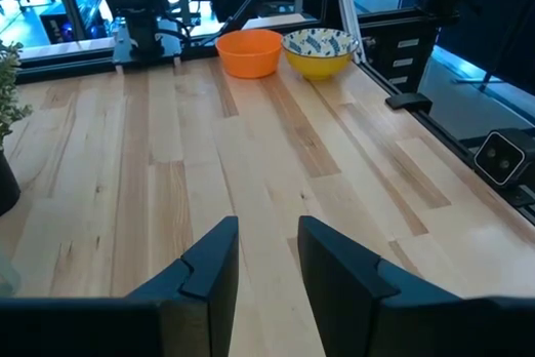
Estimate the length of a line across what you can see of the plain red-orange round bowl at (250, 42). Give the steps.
Real size ≈ 10.1 cm
Edge pixels: (218, 53), (279, 53)
Size in pixels = 279 − 218 = 61 px
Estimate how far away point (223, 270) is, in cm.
7.2
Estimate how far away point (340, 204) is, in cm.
34.6
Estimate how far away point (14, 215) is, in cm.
35.9
